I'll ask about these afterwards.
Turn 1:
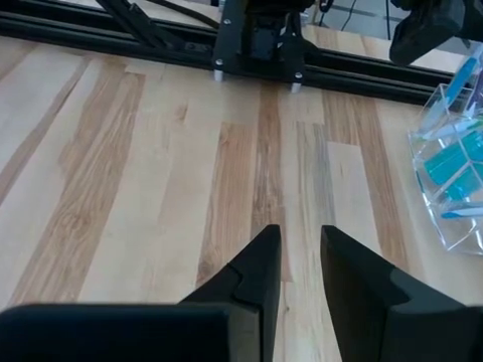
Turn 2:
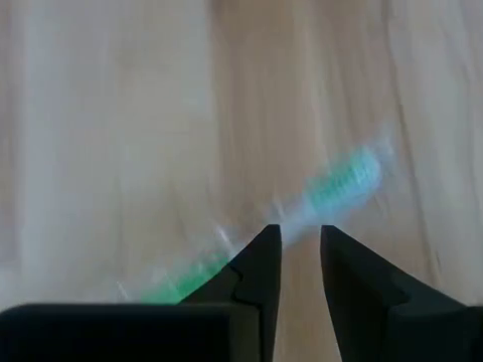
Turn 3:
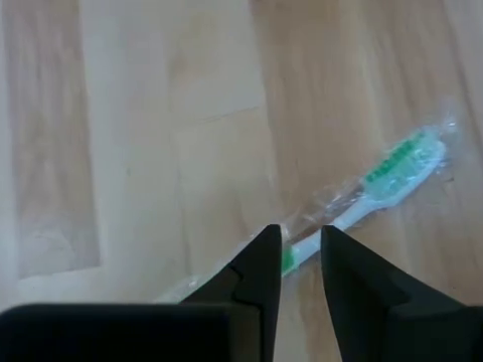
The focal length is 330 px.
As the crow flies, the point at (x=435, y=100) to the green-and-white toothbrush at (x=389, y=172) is 3.4cm.
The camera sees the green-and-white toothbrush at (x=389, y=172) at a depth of 11.5cm.
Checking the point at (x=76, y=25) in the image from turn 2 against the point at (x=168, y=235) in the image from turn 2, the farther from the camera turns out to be the point at (x=76, y=25) in the image from turn 2.
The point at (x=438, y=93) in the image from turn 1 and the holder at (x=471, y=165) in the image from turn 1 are 12.7cm apart.
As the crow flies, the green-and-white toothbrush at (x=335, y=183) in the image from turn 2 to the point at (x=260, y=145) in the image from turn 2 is 3.5cm.
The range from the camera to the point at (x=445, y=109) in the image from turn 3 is 11.7cm.
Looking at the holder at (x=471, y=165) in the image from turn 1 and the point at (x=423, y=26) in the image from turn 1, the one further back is the holder at (x=471, y=165) in the image from turn 1.
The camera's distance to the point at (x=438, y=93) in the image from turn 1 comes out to 39.6cm.
